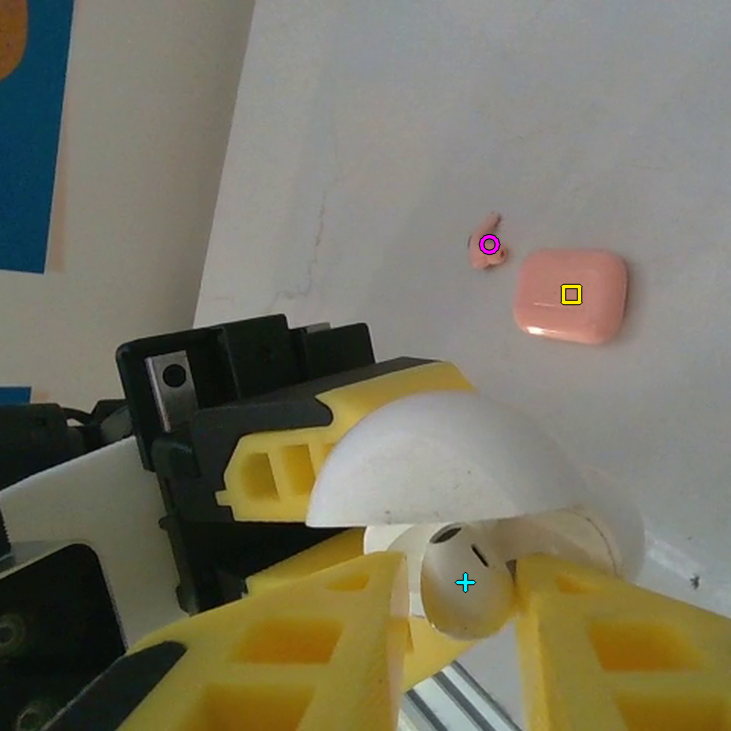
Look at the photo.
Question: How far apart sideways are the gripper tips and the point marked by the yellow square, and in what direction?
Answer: Approximately 53 mm right.

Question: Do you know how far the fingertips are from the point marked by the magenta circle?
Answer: I estimate 264 mm.

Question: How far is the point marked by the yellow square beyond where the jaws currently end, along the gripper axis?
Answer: I'd say 203 mm.

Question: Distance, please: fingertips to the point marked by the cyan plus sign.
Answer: I estimate 8 mm.

